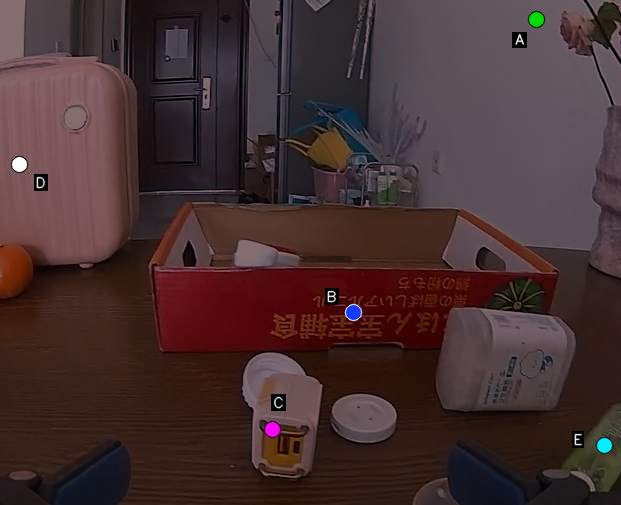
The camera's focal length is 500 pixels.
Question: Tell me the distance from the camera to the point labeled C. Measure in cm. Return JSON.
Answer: {"value_cm": 23.5}

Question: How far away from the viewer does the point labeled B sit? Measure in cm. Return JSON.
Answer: {"value_cm": 37.1}

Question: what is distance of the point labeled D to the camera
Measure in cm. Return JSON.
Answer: {"value_cm": 47.6}

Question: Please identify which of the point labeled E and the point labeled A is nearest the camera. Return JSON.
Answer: {"value": "point labeled E"}

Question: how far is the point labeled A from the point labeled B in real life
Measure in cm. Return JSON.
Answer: {"value_cm": 122.1}

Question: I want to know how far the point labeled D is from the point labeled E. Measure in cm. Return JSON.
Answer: {"value_cm": 57.9}

